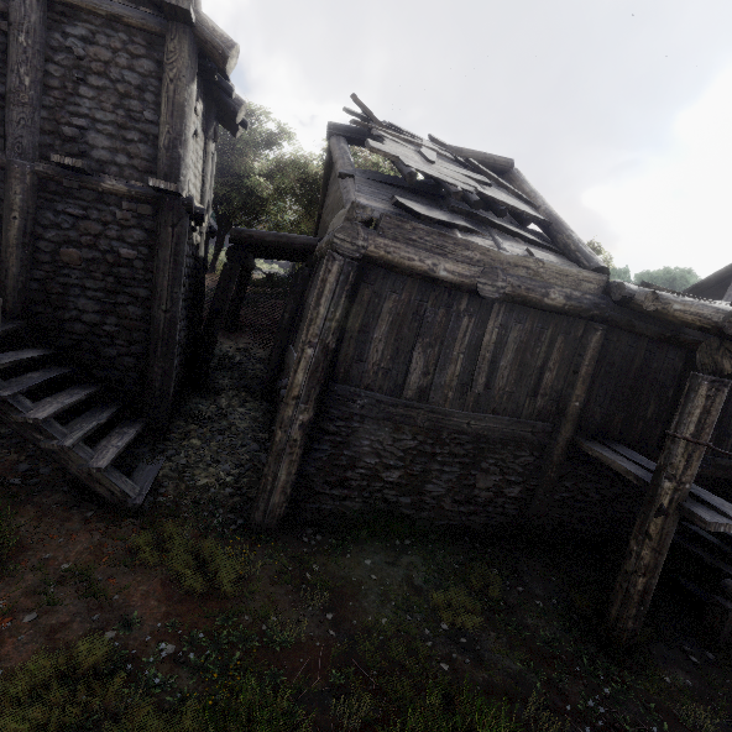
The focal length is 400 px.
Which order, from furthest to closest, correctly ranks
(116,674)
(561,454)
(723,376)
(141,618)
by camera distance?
(561,454)
(723,376)
(141,618)
(116,674)

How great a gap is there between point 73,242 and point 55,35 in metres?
3.44

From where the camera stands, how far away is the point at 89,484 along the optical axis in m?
5.96

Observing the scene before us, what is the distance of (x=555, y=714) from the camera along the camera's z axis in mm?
4592

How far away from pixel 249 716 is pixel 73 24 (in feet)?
34.4

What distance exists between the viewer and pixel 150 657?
4.13 meters

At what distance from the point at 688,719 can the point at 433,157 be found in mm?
9546

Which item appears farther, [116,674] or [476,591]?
[476,591]

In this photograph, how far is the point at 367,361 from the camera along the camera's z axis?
6.65 m

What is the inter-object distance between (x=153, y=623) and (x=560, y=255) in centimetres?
900

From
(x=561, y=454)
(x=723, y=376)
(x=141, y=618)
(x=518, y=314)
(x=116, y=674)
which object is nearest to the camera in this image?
(x=116, y=674)

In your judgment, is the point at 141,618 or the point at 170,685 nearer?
the point at 170,685

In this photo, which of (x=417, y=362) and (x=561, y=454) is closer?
(x=417, y=362)

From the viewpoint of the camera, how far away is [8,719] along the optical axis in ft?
10.2

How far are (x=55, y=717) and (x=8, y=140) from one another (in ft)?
27.5

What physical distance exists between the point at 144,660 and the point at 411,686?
2.86 m

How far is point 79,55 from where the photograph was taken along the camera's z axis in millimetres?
6701

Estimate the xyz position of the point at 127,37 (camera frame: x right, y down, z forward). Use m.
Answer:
(-4.22, -5.81, 6.92)

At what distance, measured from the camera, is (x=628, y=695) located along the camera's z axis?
5.05 metres

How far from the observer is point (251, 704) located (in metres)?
3.74

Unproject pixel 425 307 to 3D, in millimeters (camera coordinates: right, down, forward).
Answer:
(1005, -992, 6714)

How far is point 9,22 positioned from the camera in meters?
6.44

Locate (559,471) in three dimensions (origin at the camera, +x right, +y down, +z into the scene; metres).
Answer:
(3.71, 2.03, 7.71)
